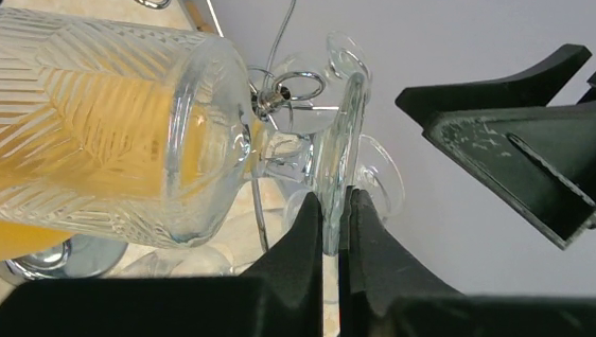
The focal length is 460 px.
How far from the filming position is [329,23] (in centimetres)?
71.1

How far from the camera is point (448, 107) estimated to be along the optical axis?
0.859 feet

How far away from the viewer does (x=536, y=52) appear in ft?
1.889

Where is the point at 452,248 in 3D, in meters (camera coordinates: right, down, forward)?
(0.255, 0.132, 0.742)

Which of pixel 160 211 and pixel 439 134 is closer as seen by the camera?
pixel 160 211

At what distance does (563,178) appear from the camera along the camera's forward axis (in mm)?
196

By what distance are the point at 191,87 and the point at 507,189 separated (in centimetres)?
15.1

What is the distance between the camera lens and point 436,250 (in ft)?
2.484

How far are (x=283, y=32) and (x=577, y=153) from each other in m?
0.622

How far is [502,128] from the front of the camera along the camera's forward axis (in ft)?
0.641

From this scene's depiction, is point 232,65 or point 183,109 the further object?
point 232,65

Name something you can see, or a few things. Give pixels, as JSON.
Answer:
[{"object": "wine glass", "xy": [75, 136]}]

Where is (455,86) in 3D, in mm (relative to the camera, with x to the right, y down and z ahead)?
(94, -49, 263)

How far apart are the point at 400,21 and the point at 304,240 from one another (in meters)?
0.617

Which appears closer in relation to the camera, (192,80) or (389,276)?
(389,276)

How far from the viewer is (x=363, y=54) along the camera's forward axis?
2.300ft

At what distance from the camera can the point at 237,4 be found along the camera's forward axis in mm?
784
